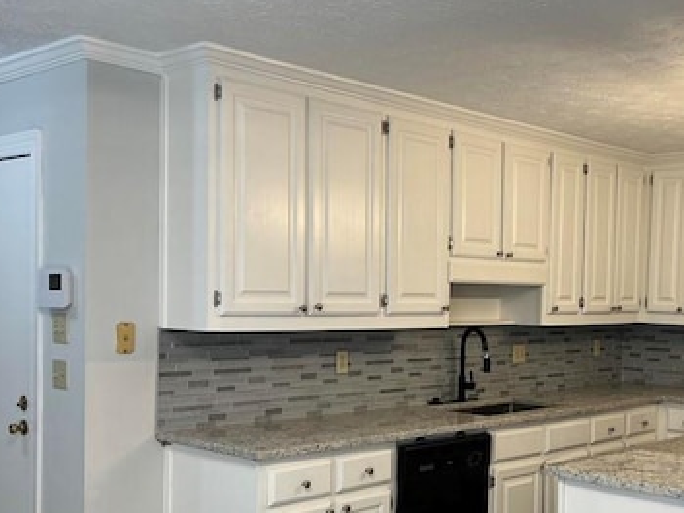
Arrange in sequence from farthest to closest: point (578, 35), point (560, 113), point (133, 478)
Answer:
point (560, 113) > point (133, 478) > point (578, 35)

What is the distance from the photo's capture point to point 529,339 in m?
5.35

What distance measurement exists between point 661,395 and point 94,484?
3.31m

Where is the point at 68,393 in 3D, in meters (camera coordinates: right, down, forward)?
(-1.02, 0.52, 3.60)

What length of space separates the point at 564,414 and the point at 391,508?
124 centimetres

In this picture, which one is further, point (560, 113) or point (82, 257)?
point (560, 113)

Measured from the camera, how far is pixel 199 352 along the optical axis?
3.86 meters

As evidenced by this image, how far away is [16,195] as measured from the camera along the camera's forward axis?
3936 mm

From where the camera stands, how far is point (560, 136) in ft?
16.2

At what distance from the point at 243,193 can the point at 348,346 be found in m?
1.09

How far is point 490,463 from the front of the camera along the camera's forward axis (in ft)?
13.5

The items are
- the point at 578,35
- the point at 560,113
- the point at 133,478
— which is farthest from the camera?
the point at 560,113

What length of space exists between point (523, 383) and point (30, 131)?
9.67ft

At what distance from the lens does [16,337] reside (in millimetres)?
3925

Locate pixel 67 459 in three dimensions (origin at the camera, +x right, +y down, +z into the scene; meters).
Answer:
(-1.03, 0.77, 3.60)

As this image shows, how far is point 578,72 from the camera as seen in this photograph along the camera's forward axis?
3533mm

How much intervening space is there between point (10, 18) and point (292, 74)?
3.30ft

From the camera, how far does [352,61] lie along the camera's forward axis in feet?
11.7

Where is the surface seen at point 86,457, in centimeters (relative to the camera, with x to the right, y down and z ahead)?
(-94, 75, 351)

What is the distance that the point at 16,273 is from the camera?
3.93m

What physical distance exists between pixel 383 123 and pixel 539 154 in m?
1.15

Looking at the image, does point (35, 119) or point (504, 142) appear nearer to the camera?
point (35, 119)
